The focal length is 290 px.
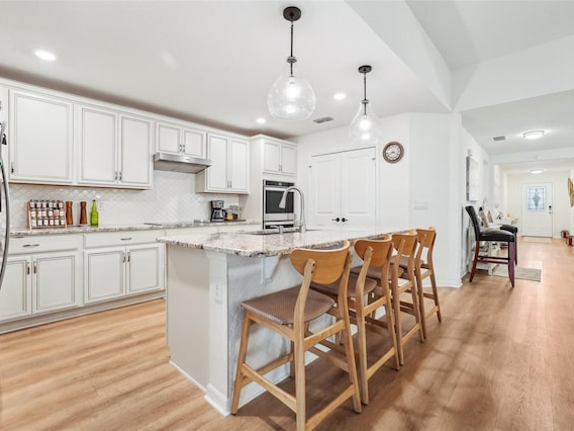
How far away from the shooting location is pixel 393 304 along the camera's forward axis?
199 centimetres

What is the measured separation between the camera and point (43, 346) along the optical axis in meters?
2.39

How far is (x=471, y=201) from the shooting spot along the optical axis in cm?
473

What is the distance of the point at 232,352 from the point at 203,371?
1.09 feet

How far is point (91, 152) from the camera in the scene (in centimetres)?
331

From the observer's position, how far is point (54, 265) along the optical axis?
286cm

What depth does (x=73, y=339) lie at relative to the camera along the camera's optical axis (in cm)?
251

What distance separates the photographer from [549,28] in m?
2.85

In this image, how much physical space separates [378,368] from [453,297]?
2130 mm

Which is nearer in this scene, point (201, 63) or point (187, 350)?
point (187, 350)

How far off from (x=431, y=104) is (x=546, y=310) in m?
2.58

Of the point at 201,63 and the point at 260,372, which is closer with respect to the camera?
the point at 260,372

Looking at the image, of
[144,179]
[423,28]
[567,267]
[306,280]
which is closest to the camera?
[306,280]

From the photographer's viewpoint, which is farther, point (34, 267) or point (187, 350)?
point (34, 267)

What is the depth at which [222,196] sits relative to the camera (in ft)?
16.2

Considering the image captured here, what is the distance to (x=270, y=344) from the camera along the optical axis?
1.76 metres

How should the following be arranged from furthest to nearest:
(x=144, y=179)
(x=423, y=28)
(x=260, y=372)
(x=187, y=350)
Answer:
1. (x=144, y=179)
2. (x=423, y=28)
3. (x=187, y=350)
4. (x=260, y=372)

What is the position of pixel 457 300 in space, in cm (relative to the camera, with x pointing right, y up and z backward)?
(195, -98, -326)

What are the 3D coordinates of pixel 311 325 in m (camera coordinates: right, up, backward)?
(0.18, -0.76, -2.03)

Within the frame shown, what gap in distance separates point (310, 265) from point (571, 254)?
807 centimetres

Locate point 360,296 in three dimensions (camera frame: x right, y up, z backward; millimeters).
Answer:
(403, -443, -1577)

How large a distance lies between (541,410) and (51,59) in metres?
4.28

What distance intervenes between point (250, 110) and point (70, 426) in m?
3.48
